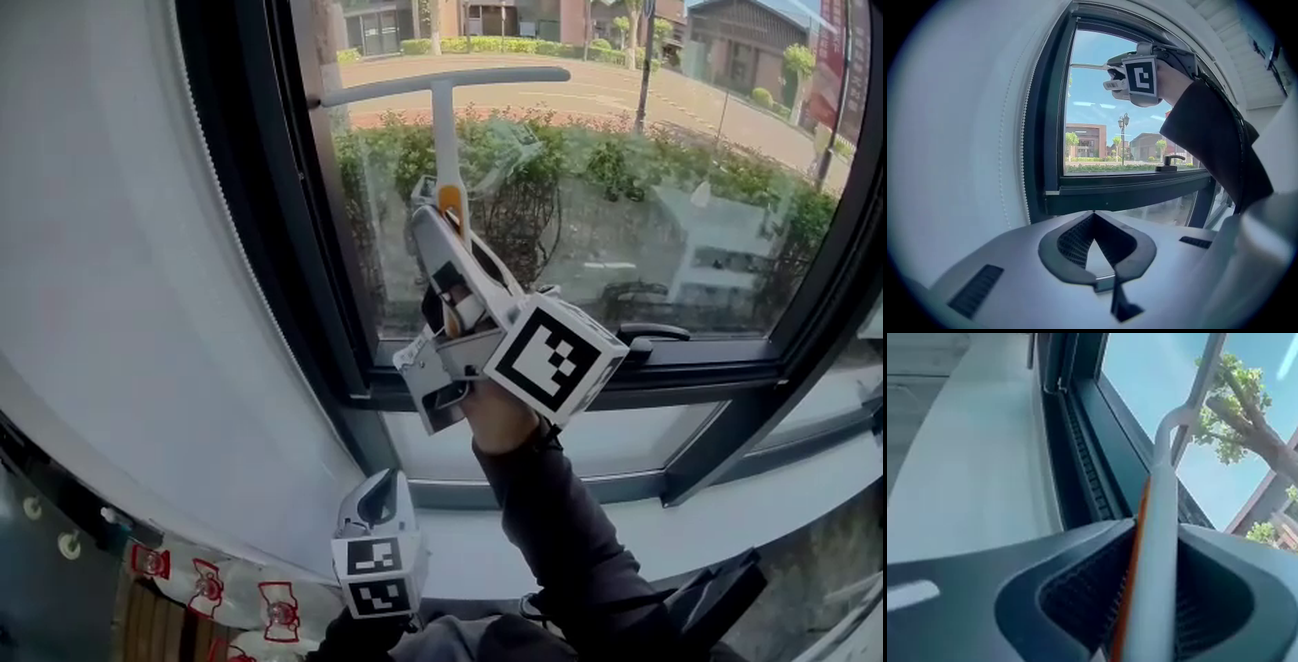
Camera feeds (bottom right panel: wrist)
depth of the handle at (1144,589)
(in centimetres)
It's 8.5 centimetres away.

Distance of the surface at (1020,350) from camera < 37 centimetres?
No.

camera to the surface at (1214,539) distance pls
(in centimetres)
That's 8.3 centimetres.

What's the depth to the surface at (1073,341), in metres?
Estimated at 0.396 metres.

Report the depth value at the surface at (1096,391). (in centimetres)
Close to 43.8 centimetres.

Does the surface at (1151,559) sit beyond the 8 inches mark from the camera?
No.

